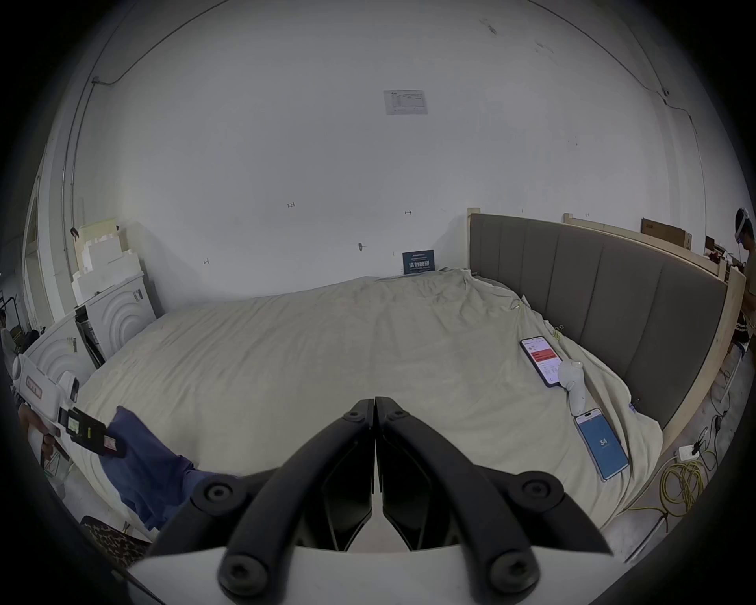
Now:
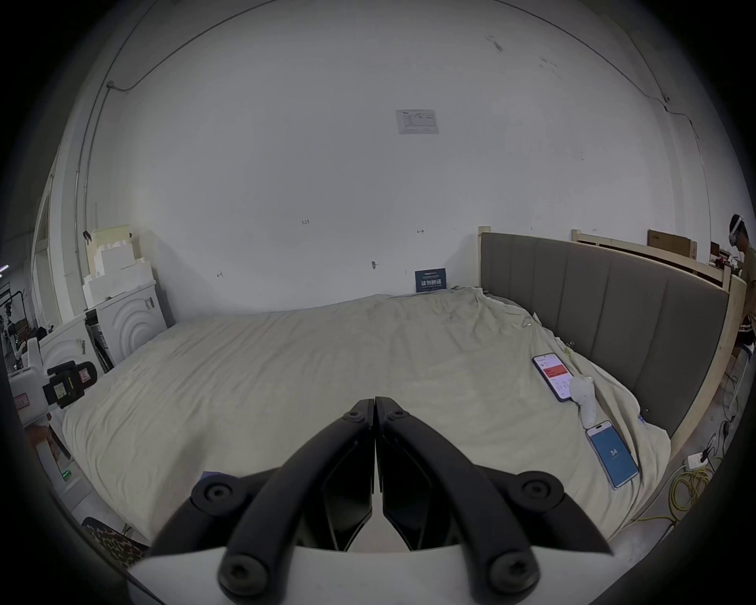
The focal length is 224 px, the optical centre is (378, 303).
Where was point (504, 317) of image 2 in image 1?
[492, 299]
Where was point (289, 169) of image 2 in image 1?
[273, 153]
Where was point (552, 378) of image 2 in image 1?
[540, 362]
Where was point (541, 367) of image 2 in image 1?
[528, 350]
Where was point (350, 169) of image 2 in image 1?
[336, 150]
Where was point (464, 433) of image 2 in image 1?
[447, 417]
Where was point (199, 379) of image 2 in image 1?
[186, 367]
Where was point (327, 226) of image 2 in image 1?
[313, 209]
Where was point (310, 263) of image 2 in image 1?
[296, 246]
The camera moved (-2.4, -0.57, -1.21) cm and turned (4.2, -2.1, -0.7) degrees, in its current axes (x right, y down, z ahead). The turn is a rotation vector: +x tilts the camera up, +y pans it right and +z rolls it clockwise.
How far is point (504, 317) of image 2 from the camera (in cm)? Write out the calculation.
In image 1: (492, 299)
Lens distortion: too large to triangulate
Depth: about 72.9 cm
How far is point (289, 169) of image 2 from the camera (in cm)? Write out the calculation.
In image 1: (273, 153)
Lens distortion: too large to triangulate
Depth: about 102.1 cm
